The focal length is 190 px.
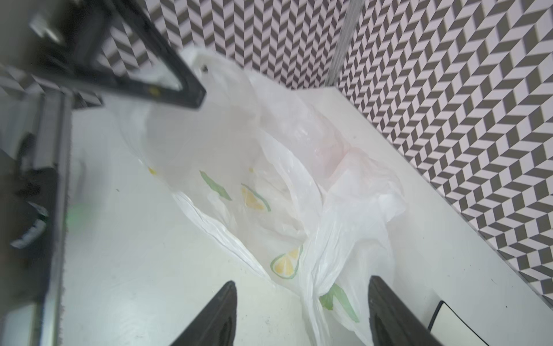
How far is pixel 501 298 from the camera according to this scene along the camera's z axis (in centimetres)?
35.8

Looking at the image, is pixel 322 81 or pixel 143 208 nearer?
pixel 143 208

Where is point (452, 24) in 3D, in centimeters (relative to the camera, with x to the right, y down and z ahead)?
(33.2, -29.3, 39.3)

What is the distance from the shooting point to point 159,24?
40.0 centimetres

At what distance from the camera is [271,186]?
0.378m

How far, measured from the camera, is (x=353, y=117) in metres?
0.618

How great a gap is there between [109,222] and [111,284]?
8.9 centimetres

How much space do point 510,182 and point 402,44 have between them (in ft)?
1.199

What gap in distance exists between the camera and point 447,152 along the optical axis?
452mm

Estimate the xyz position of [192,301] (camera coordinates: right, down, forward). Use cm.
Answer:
(-12.9, 15.5, 25.7)

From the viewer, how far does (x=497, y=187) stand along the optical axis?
39.4 centimetres

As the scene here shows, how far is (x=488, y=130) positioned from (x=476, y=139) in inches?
0.92

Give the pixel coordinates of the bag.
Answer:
[317,287]

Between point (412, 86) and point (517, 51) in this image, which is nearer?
point (517, 51)

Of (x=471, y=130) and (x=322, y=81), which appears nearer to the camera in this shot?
(x=471, y=130)

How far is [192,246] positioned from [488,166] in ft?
1.909

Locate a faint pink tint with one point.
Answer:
(326,140)

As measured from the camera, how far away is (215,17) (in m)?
0.437

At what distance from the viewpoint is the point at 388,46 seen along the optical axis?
0.509 metres
